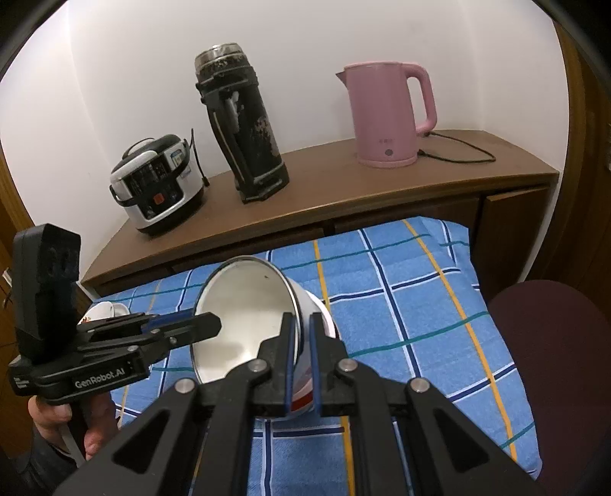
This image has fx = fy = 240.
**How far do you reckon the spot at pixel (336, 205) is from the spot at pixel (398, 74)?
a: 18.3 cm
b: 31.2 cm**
b

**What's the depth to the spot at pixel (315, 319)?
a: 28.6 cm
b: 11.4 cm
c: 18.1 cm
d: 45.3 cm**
b

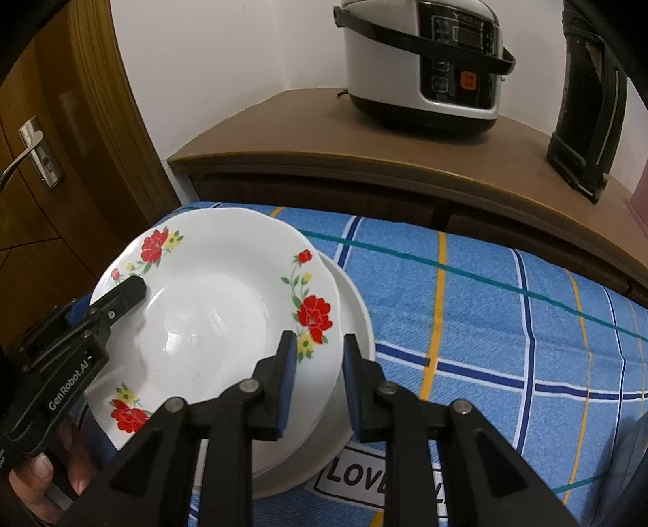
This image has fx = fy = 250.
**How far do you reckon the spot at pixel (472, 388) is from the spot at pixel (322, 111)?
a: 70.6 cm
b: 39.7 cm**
b

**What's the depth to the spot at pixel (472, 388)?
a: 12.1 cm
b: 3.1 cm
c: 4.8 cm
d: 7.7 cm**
a

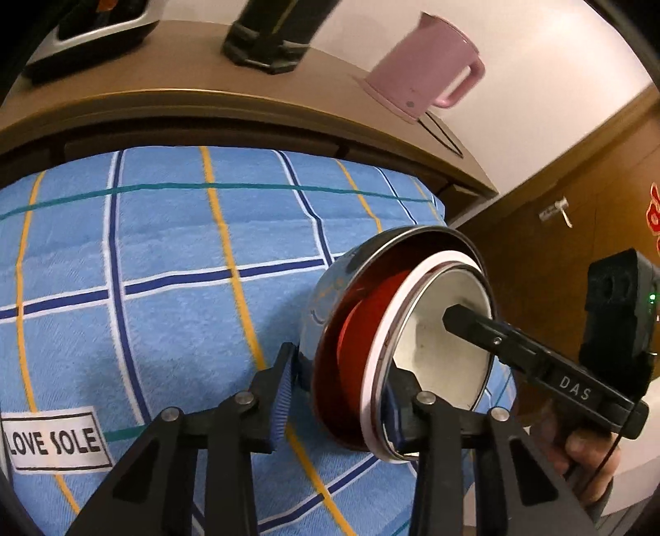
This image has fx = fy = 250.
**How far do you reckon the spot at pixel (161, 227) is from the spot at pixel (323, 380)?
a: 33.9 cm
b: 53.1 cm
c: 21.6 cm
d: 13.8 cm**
d

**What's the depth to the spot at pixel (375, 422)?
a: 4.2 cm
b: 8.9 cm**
b

